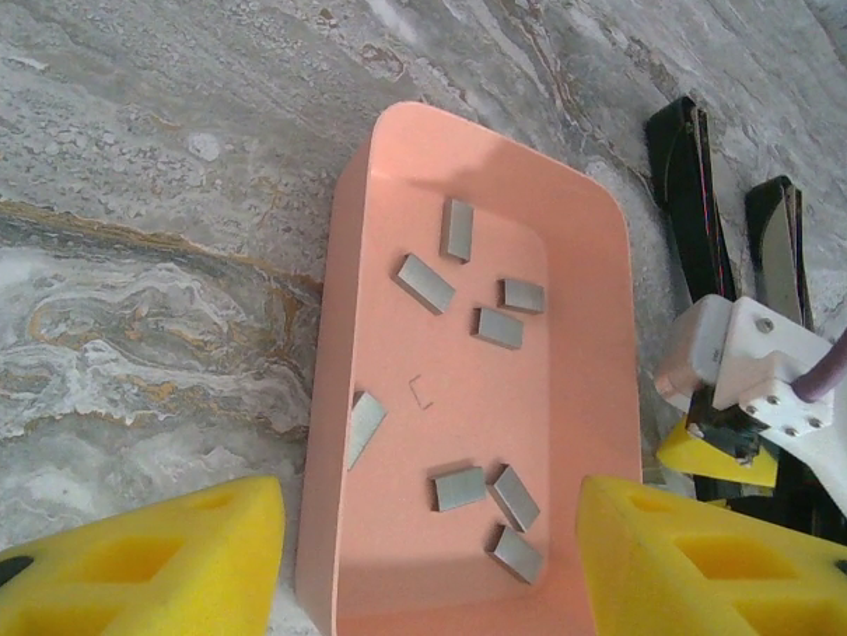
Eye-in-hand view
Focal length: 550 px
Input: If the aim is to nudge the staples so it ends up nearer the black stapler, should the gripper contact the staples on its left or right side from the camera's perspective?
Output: left
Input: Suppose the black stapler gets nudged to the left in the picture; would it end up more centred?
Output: yes
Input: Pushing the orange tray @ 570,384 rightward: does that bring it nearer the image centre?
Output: no
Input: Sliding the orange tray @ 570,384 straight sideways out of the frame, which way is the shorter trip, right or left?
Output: right
